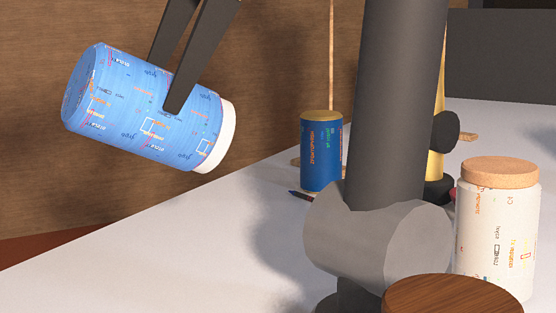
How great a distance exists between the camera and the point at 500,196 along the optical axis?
634 mm

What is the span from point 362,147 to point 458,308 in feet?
0.617

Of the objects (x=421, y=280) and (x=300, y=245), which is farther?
(x=300, y=245)

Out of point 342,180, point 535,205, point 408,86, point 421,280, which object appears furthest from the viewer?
point 535,205

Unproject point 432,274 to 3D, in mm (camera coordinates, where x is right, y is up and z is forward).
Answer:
(97, -74, 419)

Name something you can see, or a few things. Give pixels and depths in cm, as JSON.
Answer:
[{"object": "jar", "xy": [135, 113], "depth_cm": 59.3}, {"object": "can", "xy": [320, 149], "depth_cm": 100.8}]

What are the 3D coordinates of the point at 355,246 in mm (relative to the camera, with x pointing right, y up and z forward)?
(61, -72, 531)

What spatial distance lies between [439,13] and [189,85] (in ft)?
0.741

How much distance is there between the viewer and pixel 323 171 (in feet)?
3.336

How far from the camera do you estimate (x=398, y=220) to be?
1.682 feet

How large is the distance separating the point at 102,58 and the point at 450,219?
1.777 ft

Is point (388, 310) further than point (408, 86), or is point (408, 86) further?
point (408, 86)

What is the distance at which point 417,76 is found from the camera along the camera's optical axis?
516 millimetres

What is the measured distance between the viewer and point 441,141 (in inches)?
37.21

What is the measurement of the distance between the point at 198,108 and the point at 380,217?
0.683 feet

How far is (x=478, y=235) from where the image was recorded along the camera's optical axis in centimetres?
65.3

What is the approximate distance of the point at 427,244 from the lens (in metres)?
0.538

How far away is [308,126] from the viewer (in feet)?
3.304
